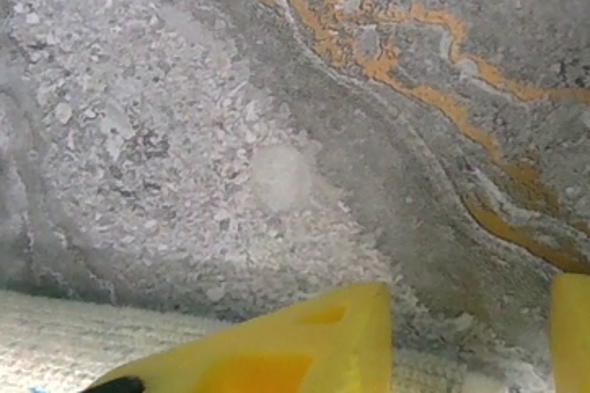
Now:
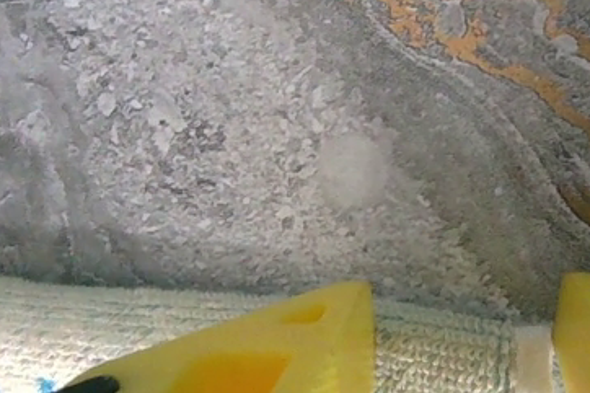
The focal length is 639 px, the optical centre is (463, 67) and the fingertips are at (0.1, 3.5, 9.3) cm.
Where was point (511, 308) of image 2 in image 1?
[420, 306]
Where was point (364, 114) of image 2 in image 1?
[291, 127]
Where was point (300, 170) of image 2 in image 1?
[235, 177]
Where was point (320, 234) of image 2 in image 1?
[253, 235]
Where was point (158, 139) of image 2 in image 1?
[110, 146]
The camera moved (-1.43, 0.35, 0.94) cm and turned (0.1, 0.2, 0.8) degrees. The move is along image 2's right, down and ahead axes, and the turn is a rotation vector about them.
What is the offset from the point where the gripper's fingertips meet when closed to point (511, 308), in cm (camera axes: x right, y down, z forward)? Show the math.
Match in image 1: (420, 306)
Lens distortion: small
Corrected for the turn = (420, 306) rotated by (-0.1, -0.2, -0.8) degrees = (421, 308)
Parallax in x = 421 - 511 = -90 px
Pixels from centre = 421 - 463 = -42 px
Depth = (focal length * move right - pixels from centre * move ahead) / parallax = (639 * (-1.43) - (-42) * 0.94) / (-90) = (-913.77 - (-39.48)) / (-90) = -874.29 / (-90) = 9.7 cm
Right of the camera = (x - centre x) * depth / focal length = (511 - 463) * 9.7 / 639 = 0.7 cm
Down from the camera = (y - centre y) * depth / focal length = (308 - 67) * 9.7 / 639 = 3.7 cm
From the fingertips = (right, down, depth) - fingertips = (0.7, 3.7, 9.7) - (0.1, 3.5, 9.3) = (0.6, 0.2, 0.4) cm
If I closed now, would that point be between the fingertips? yes
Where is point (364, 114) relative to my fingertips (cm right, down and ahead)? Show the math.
Match in image 1: (291, 127)
Lens distortion: small
Corrected for the turn = (291, 127) rotated by (-0.1, -0.2, -0.8) degrees = (289, 131)
Parallax in x = 289 - 364 = -75 px
Pixels from centre = 289 - 463 = -174 px
Depth = (focal length * move right - pixels from centre * move ahead) / parallax = (639 * (-1.43) - (-174) * 0.94) / (-75) = (-913.77 - (-163.56)) / (-75) = -750.21 / (-75) = 10.0 cm
Right of the camera = (x - centre x) * depth / focal length = (364 - 463) * 10.0 / 639 = -1.5 cm
Down from the camera = (y - centre y) * depth / focal length = (114 - 67) * 10.0 / 639 = 0.7 cm
From the fingertips = (right, down, depth) - fingertips = (-1.5, 0.7, 10.0) - (0.1, 3.5, 9.3) = (-1.6, -2.8, 0.7) cm
If I closed now, would that point be between the fingertips? no
